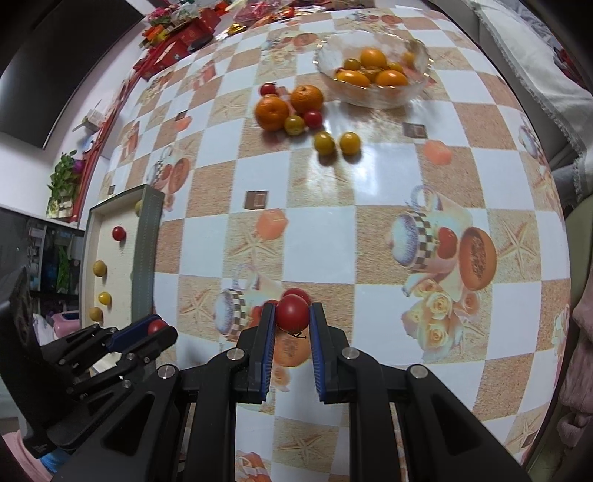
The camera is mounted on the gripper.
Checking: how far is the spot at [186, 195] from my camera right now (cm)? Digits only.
25.3
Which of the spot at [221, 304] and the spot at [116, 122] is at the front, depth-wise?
spot at [221, 304]
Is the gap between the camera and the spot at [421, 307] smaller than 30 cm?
Yes.
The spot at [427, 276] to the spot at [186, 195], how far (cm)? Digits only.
27.0
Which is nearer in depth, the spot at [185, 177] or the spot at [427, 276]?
spot at [427, 276]
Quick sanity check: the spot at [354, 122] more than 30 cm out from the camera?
No.
